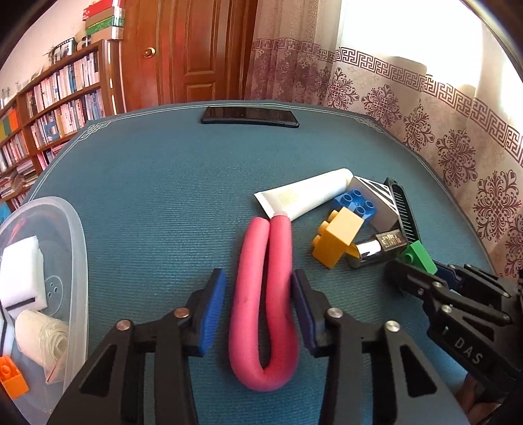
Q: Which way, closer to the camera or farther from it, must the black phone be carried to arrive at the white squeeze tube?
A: closer
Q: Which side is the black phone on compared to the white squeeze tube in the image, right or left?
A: left
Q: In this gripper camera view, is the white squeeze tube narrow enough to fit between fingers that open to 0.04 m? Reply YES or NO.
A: YES
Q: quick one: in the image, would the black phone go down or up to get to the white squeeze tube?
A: down
